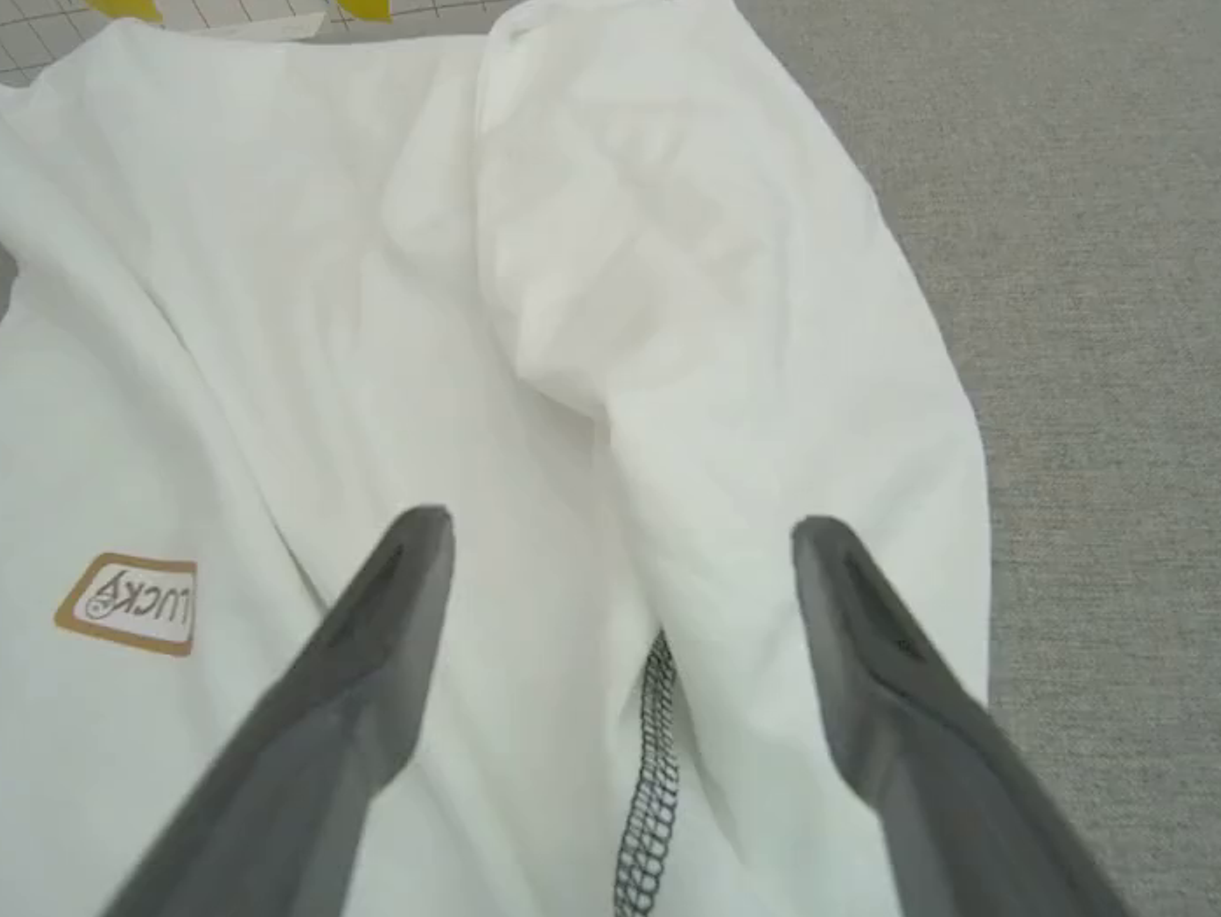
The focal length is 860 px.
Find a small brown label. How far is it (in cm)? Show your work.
Pixel: (126, 604)
Edge pixels: (122, 642), (132, 557)
Apparent size = sqrt((132 - 122)^2 + (642 - 557)^2) = 86 px
Physical size: about 2.1 cm
Depth = focal length * physical size / apparent size = 860 * 2.1 / 86 = 21.0 cm
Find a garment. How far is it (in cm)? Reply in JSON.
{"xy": [485, 277], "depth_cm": 21.7}
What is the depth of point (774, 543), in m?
0.164
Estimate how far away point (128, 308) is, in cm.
24.4
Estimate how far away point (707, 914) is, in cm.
14.1
